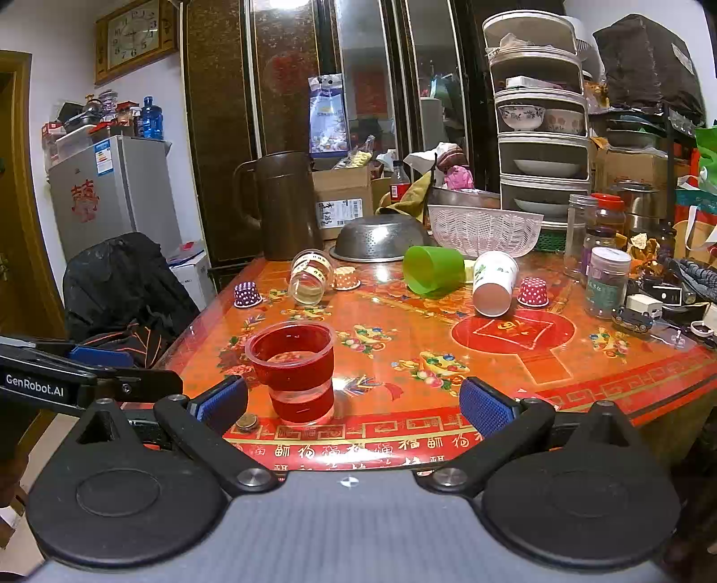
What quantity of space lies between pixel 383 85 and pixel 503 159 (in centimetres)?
74.9

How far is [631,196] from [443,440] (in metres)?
0.62

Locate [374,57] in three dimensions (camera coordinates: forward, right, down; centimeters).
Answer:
(111.1, 8.4, -99.7)

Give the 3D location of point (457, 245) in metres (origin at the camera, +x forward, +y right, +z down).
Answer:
(0.572, 0.184, -0.096)

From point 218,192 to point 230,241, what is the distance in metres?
0.22

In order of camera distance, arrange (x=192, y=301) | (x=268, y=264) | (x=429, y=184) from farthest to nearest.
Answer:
(x=192, y=301) > (x=429, y=184) > (x=268, y=264)

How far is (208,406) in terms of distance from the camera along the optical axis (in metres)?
0.09

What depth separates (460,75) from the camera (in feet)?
3.69

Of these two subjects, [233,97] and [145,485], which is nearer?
[145,485]

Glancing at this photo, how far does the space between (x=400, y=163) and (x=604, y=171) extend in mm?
727

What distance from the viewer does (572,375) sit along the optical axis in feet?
0.92

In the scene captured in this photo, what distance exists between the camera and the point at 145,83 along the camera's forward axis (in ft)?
4.71

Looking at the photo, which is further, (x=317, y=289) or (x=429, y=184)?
(x=429, y=184)

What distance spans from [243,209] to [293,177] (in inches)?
5.55

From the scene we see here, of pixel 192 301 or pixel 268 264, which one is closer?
pixel 268 264

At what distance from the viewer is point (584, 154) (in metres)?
0.55

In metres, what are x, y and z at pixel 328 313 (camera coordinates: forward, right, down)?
(0.479, -0.037, 0.020)

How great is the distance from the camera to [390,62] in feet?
3.68

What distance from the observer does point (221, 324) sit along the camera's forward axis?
47.4cm

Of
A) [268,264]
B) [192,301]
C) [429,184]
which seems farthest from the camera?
[192,301]

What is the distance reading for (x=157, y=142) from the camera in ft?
4.88

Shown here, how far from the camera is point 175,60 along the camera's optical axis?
55.39 inches

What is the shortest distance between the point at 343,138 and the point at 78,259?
111.4 centimetres
